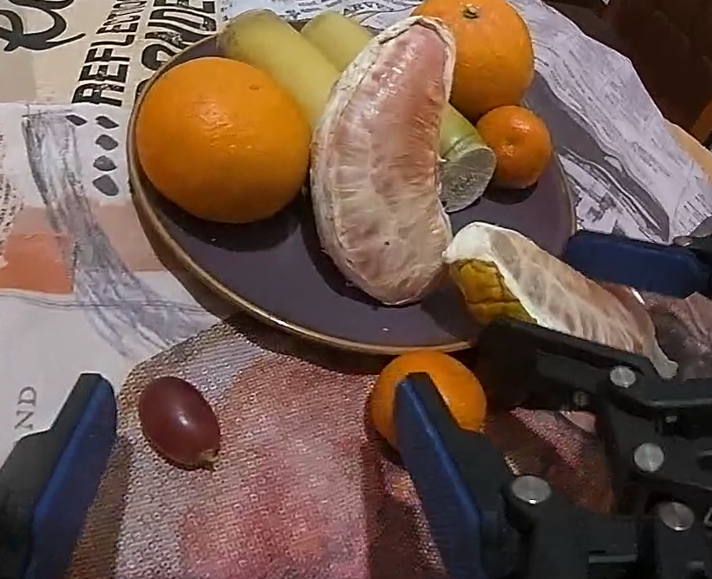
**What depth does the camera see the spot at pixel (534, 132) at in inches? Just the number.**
8.7

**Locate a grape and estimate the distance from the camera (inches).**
(180, 422), 5.2 inches

